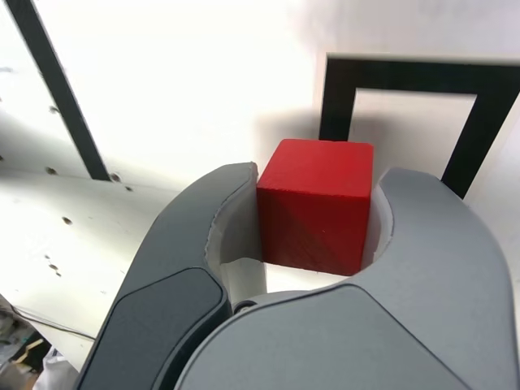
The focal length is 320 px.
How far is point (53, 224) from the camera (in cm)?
33.5
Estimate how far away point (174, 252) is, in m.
0.079
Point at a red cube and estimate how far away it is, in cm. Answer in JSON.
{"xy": [327, 215], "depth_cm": 10.6}
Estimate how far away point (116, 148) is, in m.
0.243
